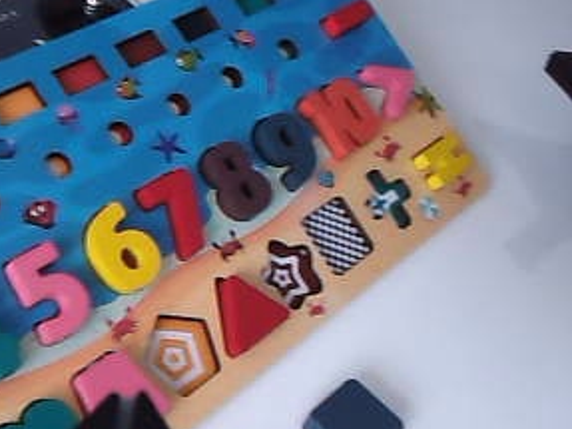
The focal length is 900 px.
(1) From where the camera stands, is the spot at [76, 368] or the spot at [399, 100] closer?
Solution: the spot at [76, 368]
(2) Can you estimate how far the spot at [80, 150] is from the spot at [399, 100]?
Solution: 8 in
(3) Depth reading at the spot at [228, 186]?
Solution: 17 in
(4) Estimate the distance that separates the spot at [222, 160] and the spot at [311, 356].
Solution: 4 in
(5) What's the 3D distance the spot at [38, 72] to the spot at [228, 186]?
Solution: 4 in
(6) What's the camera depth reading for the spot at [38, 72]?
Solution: 16 in
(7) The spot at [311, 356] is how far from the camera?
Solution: 17 in
